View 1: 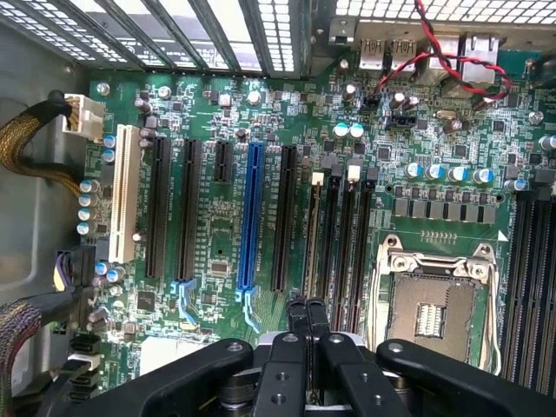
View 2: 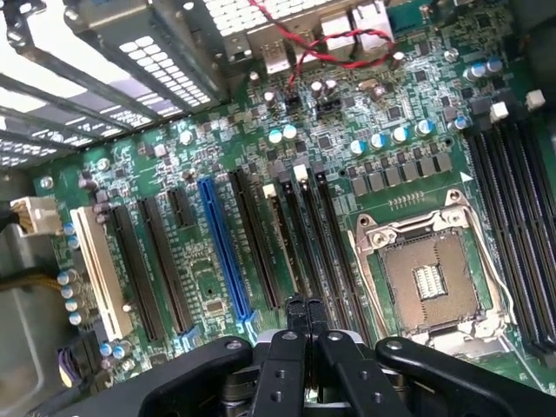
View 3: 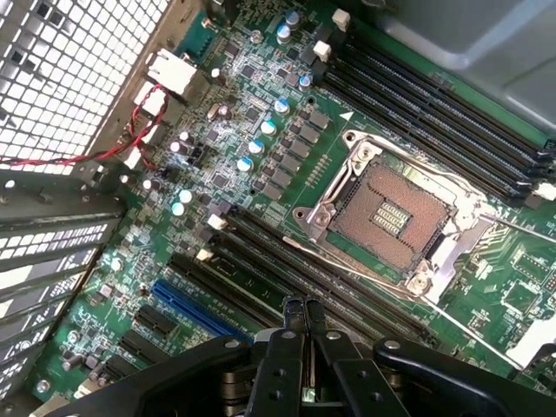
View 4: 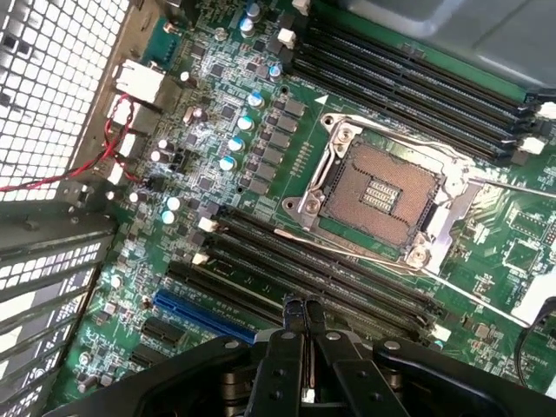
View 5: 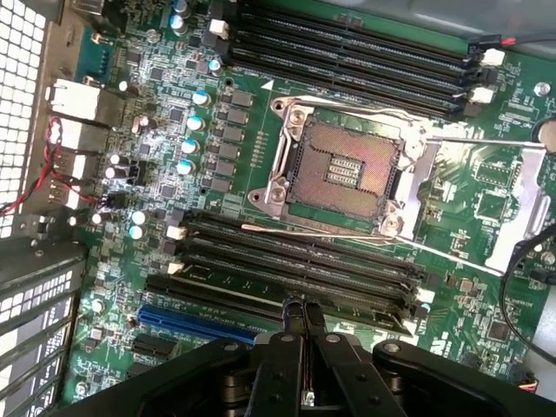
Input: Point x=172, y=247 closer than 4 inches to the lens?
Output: No.
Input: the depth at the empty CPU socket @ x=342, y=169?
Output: The empty CPU socket @ x=342, y=169 sits 8.0 inches from the camera.
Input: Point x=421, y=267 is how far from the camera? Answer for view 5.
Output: In camera coordinates, point x=421, y=267 has a depth of 8.1 inches.
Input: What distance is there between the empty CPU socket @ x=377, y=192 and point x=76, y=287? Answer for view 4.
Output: The actual distance between the empty CPU socket @ x=377, y=192 and point x=76, y=287 is close to 7.5 inches.
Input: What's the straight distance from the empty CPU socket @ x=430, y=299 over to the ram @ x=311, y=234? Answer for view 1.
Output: Taking depth into account, the empty CPU socket @ x=430, y=299 and the ram @ x=311, y=234 are 3.3 inches apart.
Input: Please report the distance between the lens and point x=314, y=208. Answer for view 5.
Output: In camera coordinates, point x=314, y=208 has a depth of 8.1 inches.
